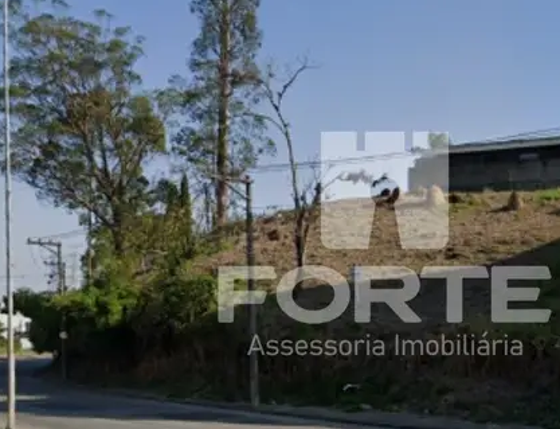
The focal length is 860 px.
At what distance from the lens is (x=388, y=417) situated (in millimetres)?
23248

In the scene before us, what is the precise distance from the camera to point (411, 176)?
2061 inches

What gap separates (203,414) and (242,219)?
18822 mm

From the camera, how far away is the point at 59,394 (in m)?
35.1

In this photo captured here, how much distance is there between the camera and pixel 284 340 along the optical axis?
29.6 meters

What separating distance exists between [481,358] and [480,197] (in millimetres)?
20693

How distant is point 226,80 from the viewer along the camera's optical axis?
3901 cm

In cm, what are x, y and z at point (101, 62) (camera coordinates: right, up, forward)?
(-948, 812, 4821)

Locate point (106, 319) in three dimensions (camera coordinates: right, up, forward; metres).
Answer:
(-7.40, -4.55, 38.33)

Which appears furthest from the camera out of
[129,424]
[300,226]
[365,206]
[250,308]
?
[365,206]

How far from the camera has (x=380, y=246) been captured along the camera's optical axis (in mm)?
37001

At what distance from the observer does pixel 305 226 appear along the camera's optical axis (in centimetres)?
3564

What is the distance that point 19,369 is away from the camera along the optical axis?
59909 mm

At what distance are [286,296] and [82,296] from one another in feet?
41.7

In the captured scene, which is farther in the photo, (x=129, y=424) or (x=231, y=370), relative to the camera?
(x=231, y=370)

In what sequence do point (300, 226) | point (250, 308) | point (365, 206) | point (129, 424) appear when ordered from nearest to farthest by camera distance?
point (129, 424), point (250, 308), point (300, 226), point (365, 206)

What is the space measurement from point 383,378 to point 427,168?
2777 centimetres

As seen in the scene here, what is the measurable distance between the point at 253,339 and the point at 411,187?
2635 centimetres

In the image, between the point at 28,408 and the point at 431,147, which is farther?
the point at 431,147

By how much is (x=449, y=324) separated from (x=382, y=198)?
57.0 feet

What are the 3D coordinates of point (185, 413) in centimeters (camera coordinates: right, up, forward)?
(-277, -594, 2606)

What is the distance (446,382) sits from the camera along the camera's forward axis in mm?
24143

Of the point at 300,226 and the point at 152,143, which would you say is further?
the point at 152,143
